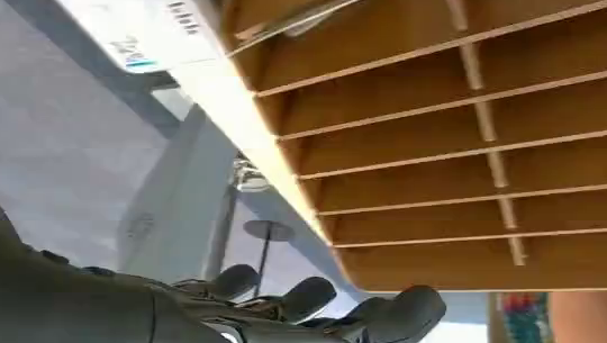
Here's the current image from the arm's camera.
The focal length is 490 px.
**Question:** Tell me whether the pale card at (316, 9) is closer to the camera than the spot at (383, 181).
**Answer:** yes

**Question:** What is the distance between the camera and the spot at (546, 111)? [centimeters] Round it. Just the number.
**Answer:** 21

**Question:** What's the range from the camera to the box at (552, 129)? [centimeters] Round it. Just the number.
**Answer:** 20

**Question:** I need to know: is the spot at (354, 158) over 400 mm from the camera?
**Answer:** no

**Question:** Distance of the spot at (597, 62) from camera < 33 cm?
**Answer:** yes

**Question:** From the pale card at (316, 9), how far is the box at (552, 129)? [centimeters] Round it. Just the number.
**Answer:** 11

